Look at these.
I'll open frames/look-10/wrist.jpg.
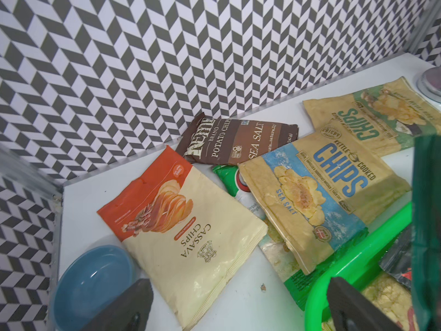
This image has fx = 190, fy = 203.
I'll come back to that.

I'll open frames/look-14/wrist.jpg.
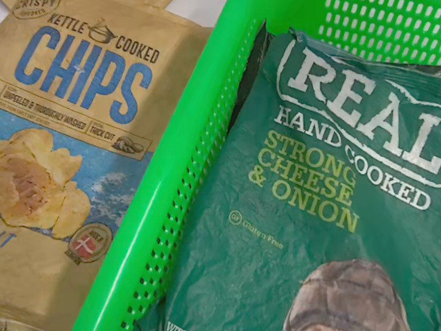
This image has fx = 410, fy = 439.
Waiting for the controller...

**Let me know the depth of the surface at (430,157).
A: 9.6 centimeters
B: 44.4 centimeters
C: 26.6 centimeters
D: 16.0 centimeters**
C

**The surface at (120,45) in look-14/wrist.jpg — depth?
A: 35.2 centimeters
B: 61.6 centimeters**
A

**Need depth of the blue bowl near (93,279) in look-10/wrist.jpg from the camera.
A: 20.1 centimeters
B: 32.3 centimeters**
B

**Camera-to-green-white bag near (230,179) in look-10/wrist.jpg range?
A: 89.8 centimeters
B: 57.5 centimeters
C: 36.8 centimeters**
C

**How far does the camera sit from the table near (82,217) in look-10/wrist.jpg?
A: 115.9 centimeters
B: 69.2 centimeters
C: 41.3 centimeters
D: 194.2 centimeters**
C

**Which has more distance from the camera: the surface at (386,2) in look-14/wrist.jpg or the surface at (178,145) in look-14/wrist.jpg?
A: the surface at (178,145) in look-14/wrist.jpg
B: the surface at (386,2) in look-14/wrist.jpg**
B

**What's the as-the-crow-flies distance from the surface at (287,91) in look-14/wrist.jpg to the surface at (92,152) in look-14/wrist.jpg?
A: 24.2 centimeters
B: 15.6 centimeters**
B

